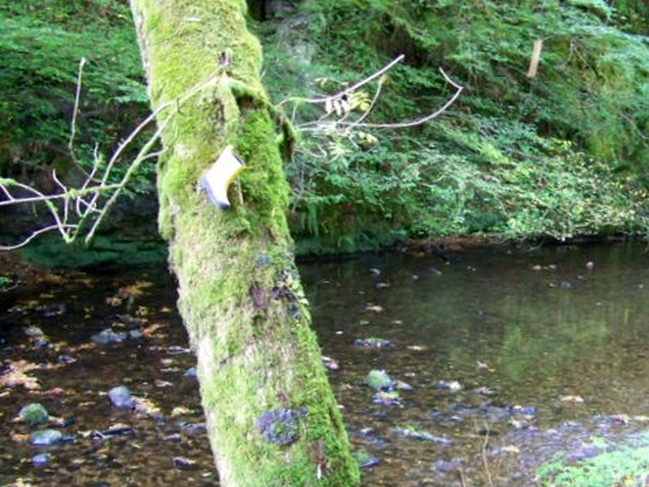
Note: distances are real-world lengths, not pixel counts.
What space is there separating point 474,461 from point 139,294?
18.5ft

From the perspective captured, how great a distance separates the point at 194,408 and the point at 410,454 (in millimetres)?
1859

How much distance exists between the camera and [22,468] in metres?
5.07

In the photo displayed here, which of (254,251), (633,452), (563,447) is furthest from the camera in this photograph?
(563,447)

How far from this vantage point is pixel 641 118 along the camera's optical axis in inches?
525

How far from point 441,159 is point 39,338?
5.36 metres

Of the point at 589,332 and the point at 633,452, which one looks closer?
the point at 633,452

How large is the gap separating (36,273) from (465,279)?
20.4 feet

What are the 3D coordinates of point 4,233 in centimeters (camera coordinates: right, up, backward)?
(-442, 14, -1057)

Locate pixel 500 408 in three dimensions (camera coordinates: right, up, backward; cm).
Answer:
(152, -142, -636)

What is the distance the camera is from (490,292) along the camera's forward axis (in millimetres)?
10654

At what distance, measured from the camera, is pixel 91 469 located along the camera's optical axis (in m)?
5.10

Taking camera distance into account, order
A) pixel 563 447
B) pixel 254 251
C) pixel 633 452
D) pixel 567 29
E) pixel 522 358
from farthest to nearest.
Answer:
pixel 567 29 > pixel 522 358 > pixel 563 447 > pixel 633 452 > pixel 254 251

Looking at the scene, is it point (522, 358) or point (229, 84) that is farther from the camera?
point (522, 358)

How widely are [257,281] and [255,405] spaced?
395 mm

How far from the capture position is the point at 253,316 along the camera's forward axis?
2416 mm

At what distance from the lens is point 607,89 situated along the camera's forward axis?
44.5 ft

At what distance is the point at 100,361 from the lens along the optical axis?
720 cm

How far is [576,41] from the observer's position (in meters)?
13.0

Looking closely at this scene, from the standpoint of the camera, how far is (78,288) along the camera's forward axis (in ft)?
32.2

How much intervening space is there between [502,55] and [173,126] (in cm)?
1053

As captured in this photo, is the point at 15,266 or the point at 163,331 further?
the point at 15,266

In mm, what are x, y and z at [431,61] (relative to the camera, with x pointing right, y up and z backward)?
(1843, 3142, -12653)
